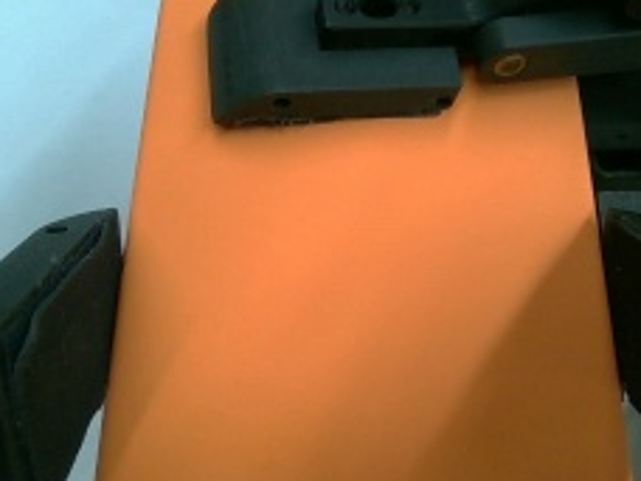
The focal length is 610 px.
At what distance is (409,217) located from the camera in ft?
0.288

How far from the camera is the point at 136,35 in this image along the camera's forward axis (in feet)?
0.713

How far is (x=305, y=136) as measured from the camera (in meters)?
0.091

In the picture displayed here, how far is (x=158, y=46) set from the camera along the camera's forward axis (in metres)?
0.097

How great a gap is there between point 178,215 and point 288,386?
0.029 metres

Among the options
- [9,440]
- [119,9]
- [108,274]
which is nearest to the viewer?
[9,440]

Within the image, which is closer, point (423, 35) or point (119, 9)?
point (423, 35)

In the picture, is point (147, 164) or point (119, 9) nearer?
point (147, 164)

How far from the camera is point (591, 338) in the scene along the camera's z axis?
0.084 meters

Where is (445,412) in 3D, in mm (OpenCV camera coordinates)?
(16, 23, 80)

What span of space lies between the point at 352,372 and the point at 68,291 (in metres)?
0.038

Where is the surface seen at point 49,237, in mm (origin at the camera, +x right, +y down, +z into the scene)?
(-38, 0, 86)

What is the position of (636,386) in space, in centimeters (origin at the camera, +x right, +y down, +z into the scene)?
(4.4, 2.1, 8.5)

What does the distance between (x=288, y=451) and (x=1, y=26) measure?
0.190 m

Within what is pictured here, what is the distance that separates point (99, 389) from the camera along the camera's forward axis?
0.280 feet

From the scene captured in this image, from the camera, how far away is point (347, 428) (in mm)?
79

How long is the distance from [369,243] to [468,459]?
3.1cm

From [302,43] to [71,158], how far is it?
0.438 ft

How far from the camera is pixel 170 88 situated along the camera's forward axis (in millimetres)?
94

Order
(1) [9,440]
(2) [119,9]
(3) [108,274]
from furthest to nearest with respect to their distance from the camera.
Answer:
(2) [119,9], (3) [108,274], (1) [9,440]

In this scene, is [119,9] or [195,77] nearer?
[195,77]

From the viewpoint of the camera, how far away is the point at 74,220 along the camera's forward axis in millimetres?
91
